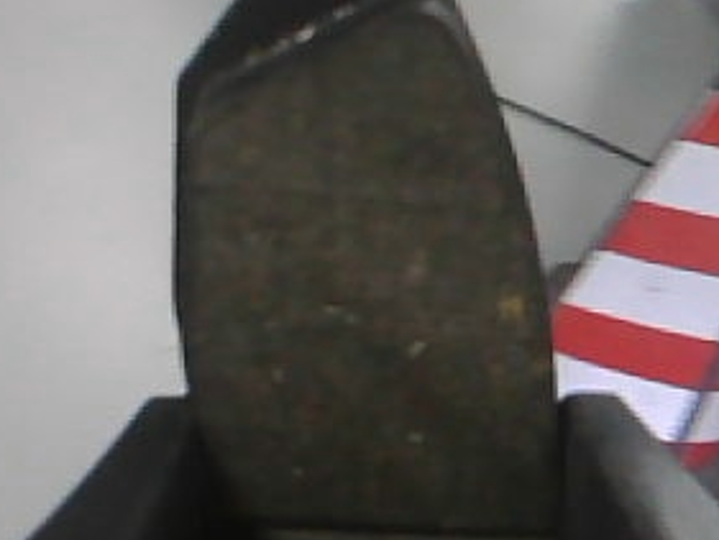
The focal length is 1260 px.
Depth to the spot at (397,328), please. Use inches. Around 4.7 inches.
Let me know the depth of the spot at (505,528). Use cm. Depth: 12.1 centimetres.
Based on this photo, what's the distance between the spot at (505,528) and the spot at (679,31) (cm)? My estimate is 207.0 centimetres.
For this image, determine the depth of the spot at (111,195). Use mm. That's 1608 millimetres.
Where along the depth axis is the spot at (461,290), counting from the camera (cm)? I'd say 11.8 centimetres.
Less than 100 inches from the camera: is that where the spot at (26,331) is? Yep.
